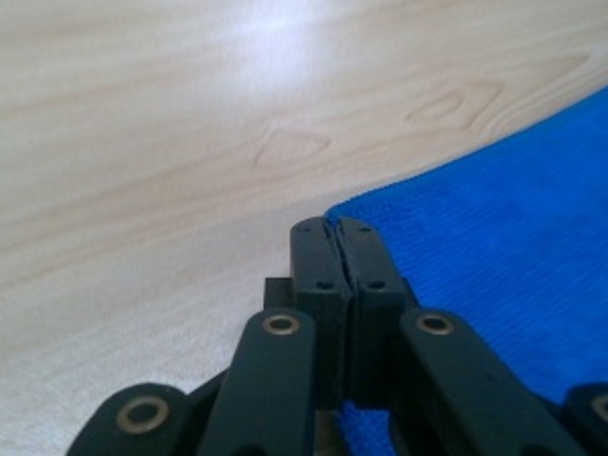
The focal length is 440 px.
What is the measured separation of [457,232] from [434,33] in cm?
11.9

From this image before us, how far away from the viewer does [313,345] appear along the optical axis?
0.222 ft

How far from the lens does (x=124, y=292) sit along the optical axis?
11.9 centimetres

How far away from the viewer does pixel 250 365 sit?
0.205 ft

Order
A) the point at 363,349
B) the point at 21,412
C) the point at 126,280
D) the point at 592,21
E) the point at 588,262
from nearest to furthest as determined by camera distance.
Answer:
the point at 363,349
the point at 21,412
the point at 126,280
the point at 588,262
the point at 592,21

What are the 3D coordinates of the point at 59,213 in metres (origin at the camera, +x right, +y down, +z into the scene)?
(-0.072, -0.004, 0.126)

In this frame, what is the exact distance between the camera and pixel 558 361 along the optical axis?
118 mm

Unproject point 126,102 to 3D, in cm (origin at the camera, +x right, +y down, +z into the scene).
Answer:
(-6.3, -4.5, 15.3)

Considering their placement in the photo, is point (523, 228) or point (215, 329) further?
point (523, 228)

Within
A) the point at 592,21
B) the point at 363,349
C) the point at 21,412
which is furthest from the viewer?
the point at 592,21

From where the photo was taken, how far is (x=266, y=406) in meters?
0.055

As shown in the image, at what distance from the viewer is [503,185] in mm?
171

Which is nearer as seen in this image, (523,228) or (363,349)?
(363,349)

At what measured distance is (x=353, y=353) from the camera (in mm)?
81

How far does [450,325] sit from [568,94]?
0.642 feet

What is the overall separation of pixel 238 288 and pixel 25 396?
0.193 feet

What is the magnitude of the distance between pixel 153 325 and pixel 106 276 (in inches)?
0.77

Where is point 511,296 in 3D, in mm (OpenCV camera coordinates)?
(61, 21, 133)

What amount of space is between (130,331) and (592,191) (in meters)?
0.178

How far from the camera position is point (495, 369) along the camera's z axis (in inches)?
2.44

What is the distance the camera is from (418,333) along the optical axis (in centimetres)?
7.1

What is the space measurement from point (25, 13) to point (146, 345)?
0.140 meters

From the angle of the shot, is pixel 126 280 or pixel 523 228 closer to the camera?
pixel 126 280
